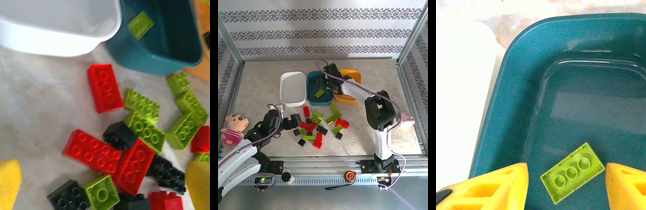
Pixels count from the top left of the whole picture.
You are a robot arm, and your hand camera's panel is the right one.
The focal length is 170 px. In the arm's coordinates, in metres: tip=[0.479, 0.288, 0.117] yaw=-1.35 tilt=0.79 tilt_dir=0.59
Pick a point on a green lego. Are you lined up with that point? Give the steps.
Green lego: pixel (572, 178)
Where the gripper would land if it went straight down: (595, 164)
Gap right in the image: about -0.025 m
Gap up in the image: about -0.014 m
Image right, in the arm's axes = (cos(yaw), sin(yaw)) = (cos(-1.35), sin(-1.35)) = (0.219, -0.976)
Image up, in the arm's axes = (-sin(yaw), cos(yaw)) = (0.976, 0.219)
Move = gap right * image right + gap up * image up = -0.025 * (0.219, -0.976) + (-0.014) * (0.976, 0.219) = (-0.019, 0.021) m
New position = tip + move = (0.479, 0.288) + (-0.019, 0.021) = (0.460, 0.309) m
Distance to move = sqrt((-0.019)^2 + 0.021^2) = 0.028 m
Lined up (within 0.02 m)? 0.028 >= 0.02, so no
